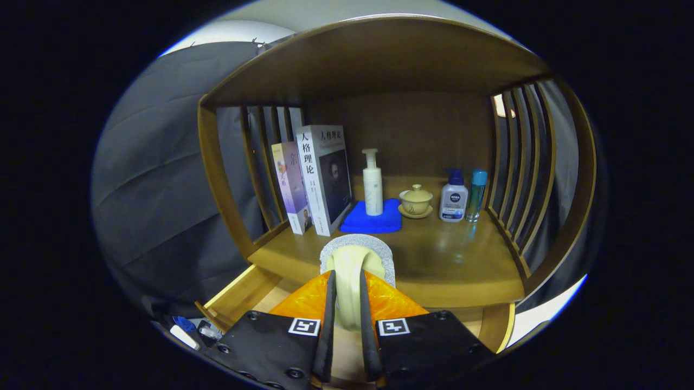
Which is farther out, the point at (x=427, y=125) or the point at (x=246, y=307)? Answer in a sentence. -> I think the point at (x=427, y=125).
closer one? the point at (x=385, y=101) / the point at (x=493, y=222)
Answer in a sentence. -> The point at (x=493, y=222) is closest.
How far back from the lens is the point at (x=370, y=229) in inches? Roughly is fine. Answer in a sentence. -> The depth is 15 inches.
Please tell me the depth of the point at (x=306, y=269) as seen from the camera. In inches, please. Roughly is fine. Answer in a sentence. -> Its depth is about 11 inches.
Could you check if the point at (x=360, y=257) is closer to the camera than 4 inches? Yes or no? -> no
